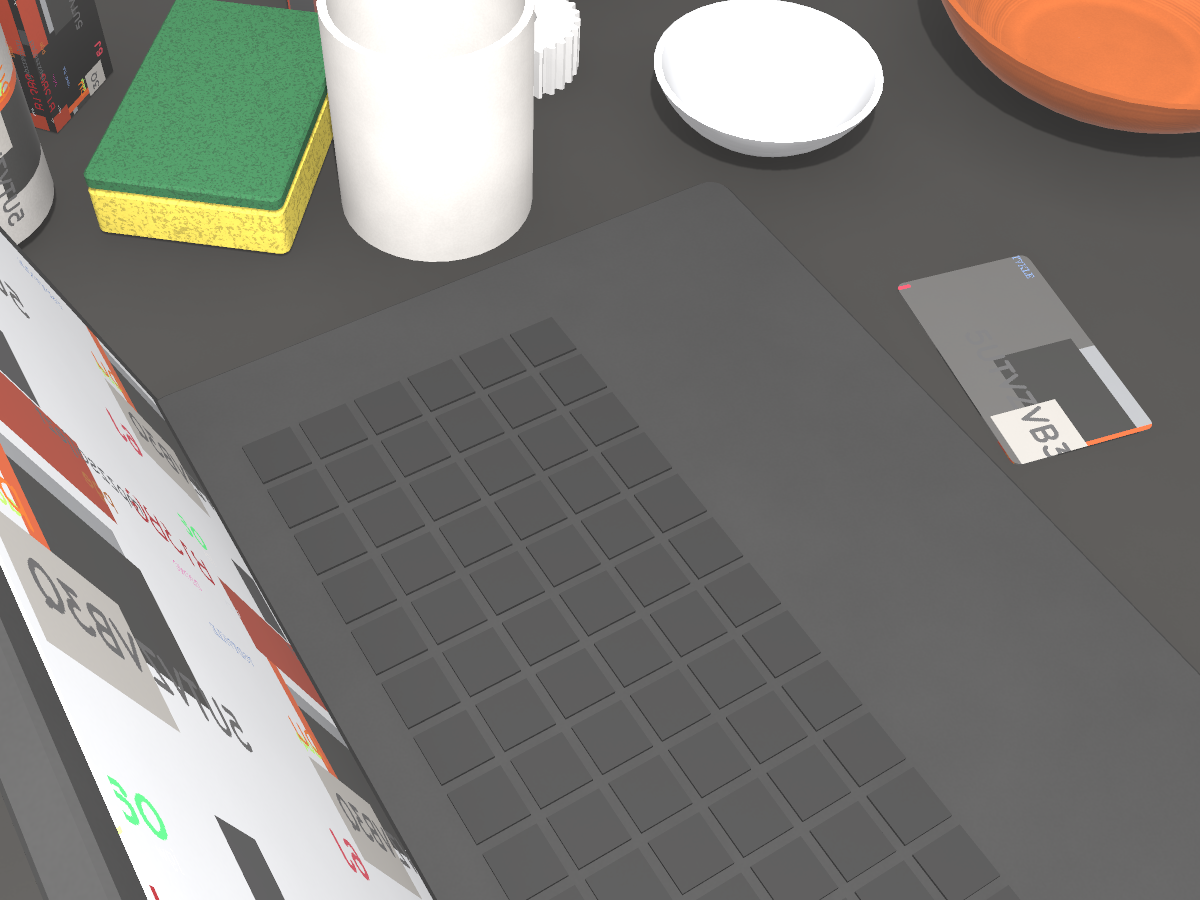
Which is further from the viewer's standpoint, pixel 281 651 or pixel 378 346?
pixel 378 346

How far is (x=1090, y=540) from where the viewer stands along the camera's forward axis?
45.1 centimetres

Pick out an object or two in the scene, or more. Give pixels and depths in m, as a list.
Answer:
- bowl [767, 76]: 0.582 m
- sponge [218, 130]: 0.510 m

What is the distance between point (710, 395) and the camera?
0.47 metres

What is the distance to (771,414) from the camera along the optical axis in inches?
18.17

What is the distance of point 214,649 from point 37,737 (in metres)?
0.12

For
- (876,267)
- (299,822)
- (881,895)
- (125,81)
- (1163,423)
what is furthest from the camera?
(125,81)

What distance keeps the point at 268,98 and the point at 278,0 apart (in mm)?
104

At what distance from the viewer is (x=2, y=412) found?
25.1 cm

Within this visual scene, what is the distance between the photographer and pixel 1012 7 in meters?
0.62

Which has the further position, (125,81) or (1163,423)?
(125,81)

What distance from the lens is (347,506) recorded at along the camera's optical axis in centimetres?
43.2

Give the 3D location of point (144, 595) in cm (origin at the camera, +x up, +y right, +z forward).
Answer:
(-2.7, -8.4, 26.5)

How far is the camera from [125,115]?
1.683 feet

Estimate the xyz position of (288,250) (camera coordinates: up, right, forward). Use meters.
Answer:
(0.071, -0.111, 0.511)

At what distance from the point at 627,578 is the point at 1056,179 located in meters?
0.26

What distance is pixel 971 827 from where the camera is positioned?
0.38m

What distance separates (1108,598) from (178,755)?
0.30 meters
